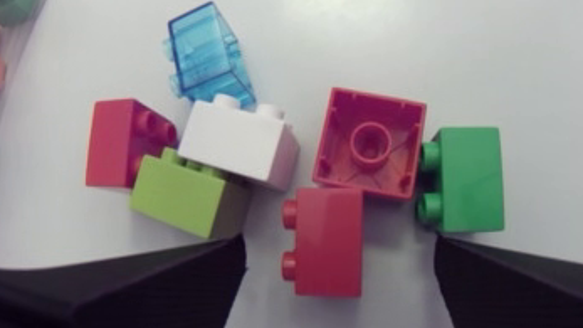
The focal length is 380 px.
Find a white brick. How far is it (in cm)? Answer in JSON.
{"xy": [237, 138], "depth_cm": 11.4}
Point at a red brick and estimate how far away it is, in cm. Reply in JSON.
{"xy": [323, 238], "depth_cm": 10.6}
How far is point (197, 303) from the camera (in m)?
0.078
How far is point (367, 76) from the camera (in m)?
0.148
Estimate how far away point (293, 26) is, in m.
0.155
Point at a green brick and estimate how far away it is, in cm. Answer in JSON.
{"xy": [464, 182], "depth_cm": 10.7}
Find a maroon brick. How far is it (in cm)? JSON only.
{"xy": [368, 140], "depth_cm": 12.6}
